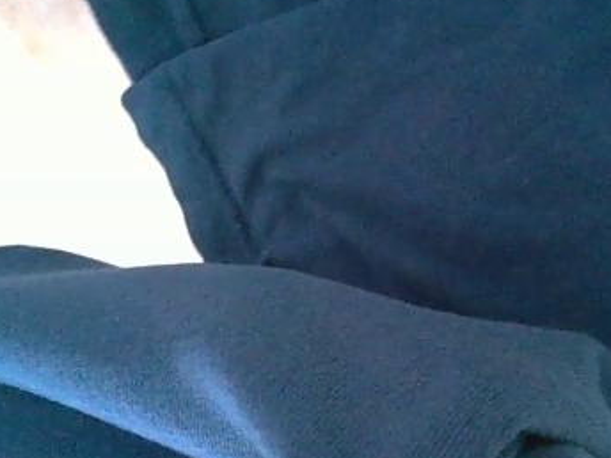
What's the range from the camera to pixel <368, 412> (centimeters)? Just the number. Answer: 8.8
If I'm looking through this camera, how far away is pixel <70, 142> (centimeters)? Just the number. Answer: 35.4
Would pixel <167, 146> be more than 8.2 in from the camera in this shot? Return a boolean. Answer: true
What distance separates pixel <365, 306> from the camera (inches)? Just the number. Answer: 4.4
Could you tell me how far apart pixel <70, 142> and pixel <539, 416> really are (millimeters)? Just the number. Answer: 313
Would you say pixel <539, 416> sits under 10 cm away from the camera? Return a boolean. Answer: true
